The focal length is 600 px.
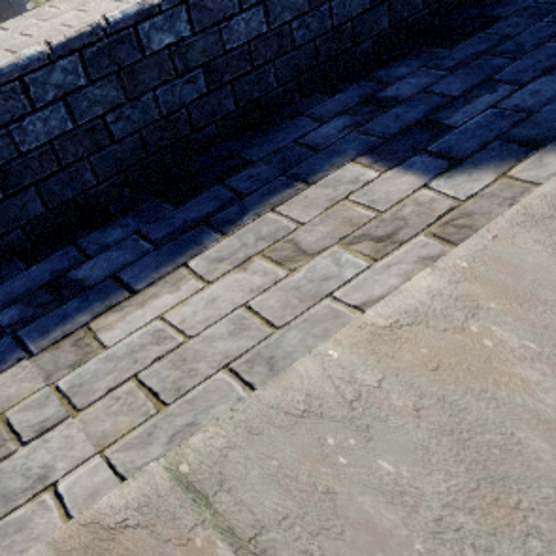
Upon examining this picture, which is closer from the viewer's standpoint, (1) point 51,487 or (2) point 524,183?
(1) point 51,487

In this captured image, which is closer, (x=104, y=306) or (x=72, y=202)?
(x=104, y=306)

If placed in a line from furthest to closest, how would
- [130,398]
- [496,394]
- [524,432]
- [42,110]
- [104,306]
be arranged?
[42,110] > [104,306] > [130,398] > [496,394] > [524,432]

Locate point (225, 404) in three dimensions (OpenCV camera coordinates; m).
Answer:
(-0.22, 0.53, 2.45)

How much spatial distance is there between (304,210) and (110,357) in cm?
142

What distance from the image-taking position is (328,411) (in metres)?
0.99

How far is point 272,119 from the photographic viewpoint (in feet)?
15.2

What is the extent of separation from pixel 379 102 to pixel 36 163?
2.37m

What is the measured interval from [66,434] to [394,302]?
5.92ft

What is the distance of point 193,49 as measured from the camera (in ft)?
13.4

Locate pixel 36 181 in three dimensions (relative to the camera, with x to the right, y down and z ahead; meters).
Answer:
(-1.49, -0.57, 3.70)

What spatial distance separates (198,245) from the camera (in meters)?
3.46

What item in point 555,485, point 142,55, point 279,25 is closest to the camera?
point 555,485

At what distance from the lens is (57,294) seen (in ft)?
11.1

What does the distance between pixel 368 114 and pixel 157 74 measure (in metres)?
1.44

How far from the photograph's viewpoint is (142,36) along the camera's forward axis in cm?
384

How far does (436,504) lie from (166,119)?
370cm

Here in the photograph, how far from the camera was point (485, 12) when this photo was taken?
545 cm

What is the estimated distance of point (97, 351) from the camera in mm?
2917

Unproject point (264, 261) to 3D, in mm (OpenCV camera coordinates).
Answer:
(-81, -69, 3235)

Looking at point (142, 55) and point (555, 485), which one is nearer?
point (555, 485)

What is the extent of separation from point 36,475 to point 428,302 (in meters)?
1.87

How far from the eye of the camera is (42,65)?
351 cm
